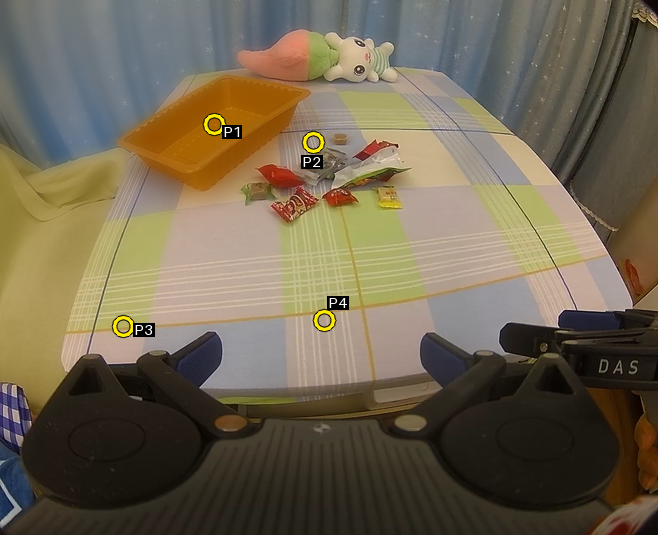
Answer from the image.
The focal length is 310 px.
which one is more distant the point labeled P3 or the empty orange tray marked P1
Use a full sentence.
From the camera's viewpoint, the farther of the point labeled P3 and the empty orange tray marked P1 is the empty orange tray marked P1.
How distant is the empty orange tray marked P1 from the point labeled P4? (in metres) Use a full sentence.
Measured point to point, the point labeled P4 and the empty orange tray marked P1 are 0.437 m apart.
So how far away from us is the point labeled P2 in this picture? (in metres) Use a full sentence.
The estimated depth of the point labeled P2 from the camera is 0.482 m.
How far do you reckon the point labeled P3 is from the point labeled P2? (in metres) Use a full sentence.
A straight line from the point labeled P3 to the point labeled P2 would be 0.391 m long.
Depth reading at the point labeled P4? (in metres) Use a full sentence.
The point labeled P4 lies at roughly 0.293 m from the camera.
